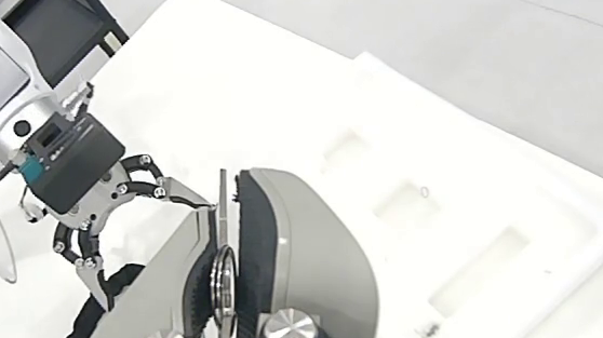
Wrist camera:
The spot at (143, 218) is 0 cm above the work surface.
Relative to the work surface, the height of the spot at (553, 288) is 3 cm.
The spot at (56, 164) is 25 cm above the work surface.
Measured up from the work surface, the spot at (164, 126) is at 0 cm.
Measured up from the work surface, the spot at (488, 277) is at 2 cm.
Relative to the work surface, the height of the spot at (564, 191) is 3 cm.
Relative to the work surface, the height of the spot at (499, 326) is 3 cm.
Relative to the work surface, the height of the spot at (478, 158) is 3 cm.
